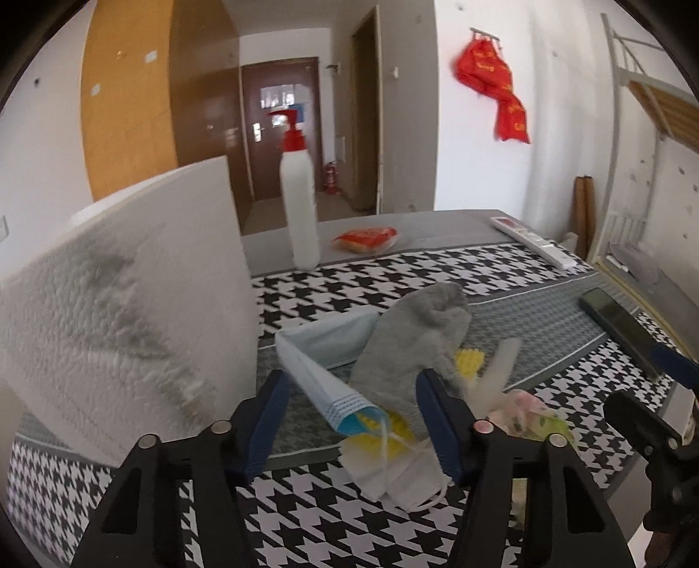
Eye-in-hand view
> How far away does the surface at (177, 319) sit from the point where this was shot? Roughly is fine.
9 cm
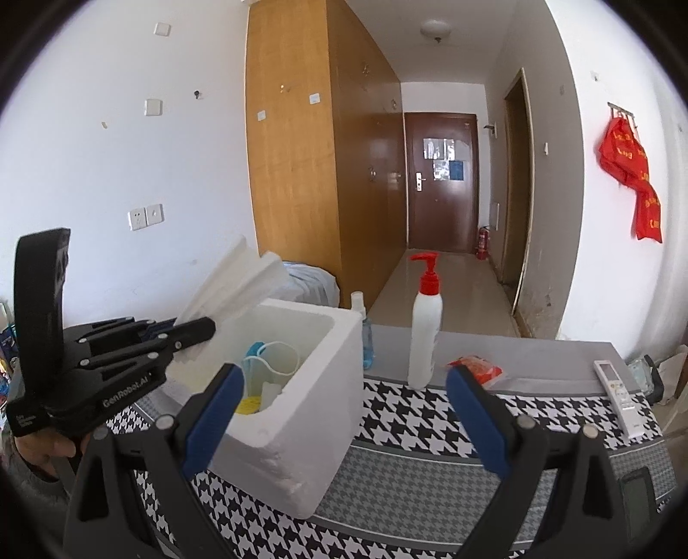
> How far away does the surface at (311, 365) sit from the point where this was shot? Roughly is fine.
19 cm
